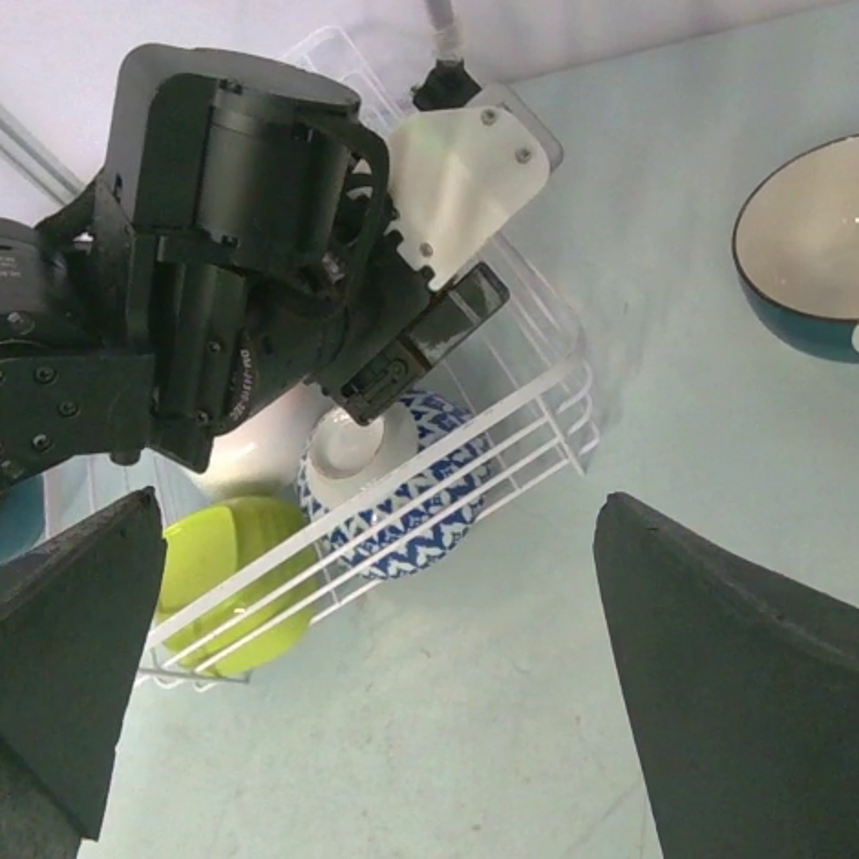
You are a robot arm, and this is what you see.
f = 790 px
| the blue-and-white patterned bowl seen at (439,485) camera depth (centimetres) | 41.0 |
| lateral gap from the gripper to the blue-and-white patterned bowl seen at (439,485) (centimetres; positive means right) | 3.0 |
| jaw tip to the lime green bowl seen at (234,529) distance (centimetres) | 30.2 |
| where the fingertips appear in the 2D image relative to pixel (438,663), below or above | above |
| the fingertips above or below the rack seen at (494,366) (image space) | below |
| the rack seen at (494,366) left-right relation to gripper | right |
